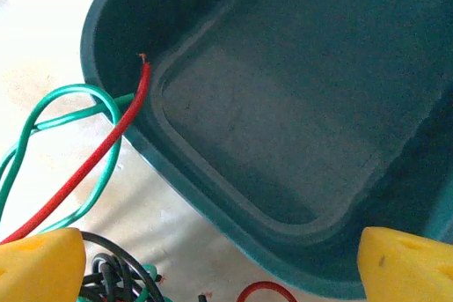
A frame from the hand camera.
| measured fingertip distance to the teal plastic tray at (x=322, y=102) | 12.8cm |
